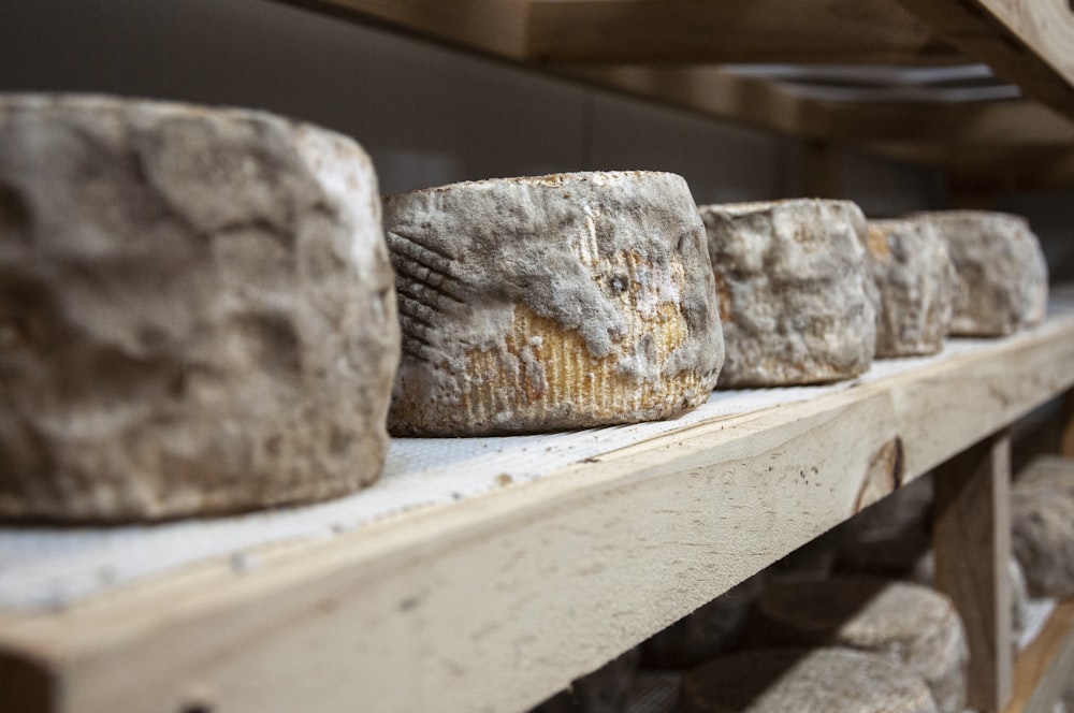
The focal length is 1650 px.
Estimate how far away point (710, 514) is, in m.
0.823
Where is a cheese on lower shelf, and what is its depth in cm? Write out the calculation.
Pixel: (552, 304)
Endpoints: (401, 317), (713, 291)
Apparent span = sqrt((713 - 401)^2 + (317 - 291)^2) = 313 px
Physical span: about 16.5 cm
Depth = focal length * physical span / apparent span = 1650 * 16.5 / 313 = 87.0 cm
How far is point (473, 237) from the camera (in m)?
0.862
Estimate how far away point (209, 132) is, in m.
0.662
